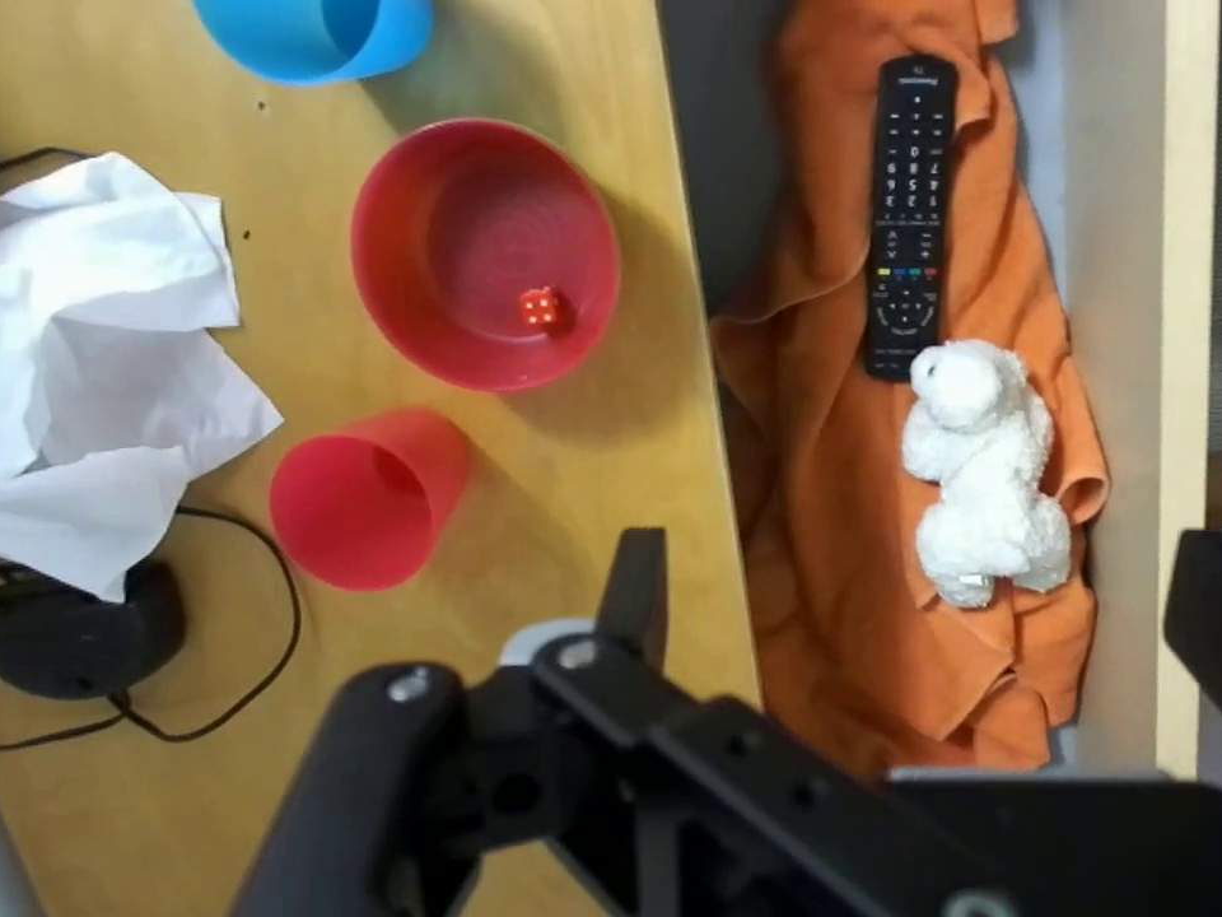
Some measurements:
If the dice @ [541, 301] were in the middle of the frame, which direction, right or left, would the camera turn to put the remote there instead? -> Right.
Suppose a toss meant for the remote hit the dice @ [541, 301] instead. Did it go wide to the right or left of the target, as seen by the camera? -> Left.
